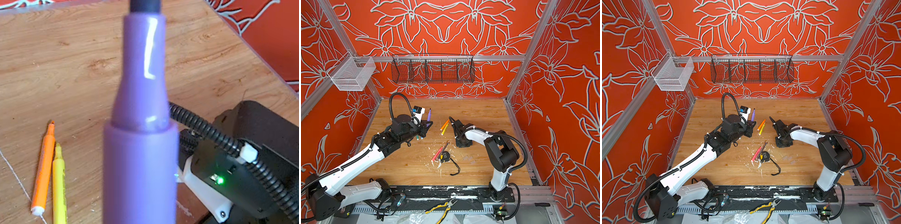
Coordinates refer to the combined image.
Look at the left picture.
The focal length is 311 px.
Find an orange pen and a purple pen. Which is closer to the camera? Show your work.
Orange pen: at (45, 166), depth ≈ 38.8 cm
Purple pen: at (141, 171), depth ≈ 5.5 cm
Comparison: 5.5 < 38.8
Closer: purple pen
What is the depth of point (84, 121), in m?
0.460
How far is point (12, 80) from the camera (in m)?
0.468
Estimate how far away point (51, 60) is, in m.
0.514
